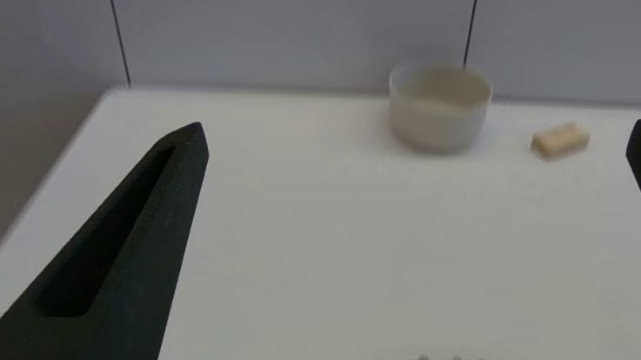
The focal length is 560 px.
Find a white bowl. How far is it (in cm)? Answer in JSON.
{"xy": [438, 90], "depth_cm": 65.5}
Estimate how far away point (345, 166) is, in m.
0.58
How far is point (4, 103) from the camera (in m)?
0.67
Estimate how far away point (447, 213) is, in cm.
53.1
